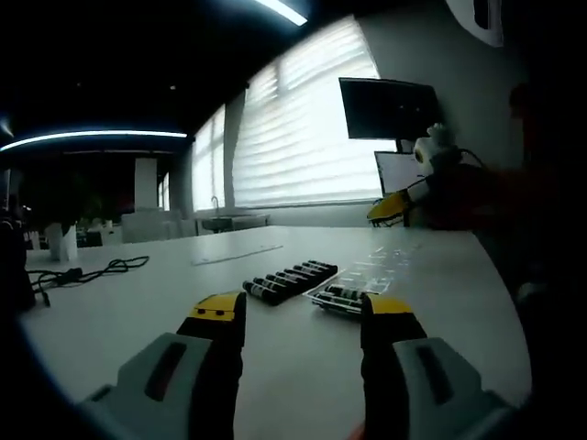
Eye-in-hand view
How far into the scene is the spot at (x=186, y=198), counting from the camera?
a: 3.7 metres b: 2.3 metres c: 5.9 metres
a
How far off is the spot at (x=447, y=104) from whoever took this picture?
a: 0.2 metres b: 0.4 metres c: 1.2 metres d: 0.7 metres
d
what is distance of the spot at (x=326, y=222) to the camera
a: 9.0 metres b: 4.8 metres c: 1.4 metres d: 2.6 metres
c
